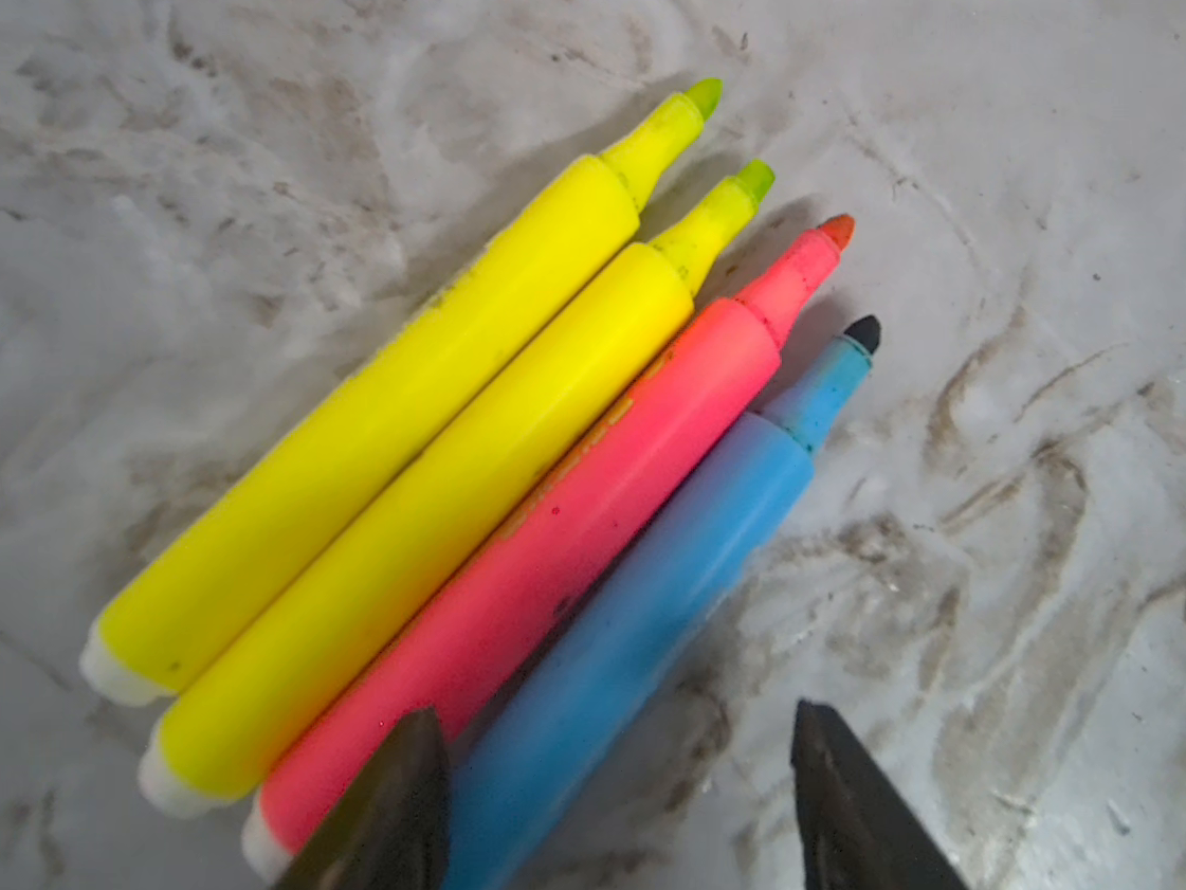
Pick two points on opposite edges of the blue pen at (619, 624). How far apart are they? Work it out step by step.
Physical size ≈ 1.5 cm
Edges: (589, 602), (673, 665)
Size in the image = √((673 − 589)² + (665 − 602)²) = 105 px
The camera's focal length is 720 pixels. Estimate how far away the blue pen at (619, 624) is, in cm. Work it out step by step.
Distance = focal length × physical size / size in the image = 720 × 1.5 / 105 = 10.3 cm
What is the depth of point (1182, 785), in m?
0.12
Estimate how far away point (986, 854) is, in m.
0.11
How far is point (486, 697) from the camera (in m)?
0.10
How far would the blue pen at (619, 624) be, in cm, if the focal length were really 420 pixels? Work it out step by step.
Distance = focal length × physical size / size in the image = 420 × 1.5 / 105 = 6.0 cm
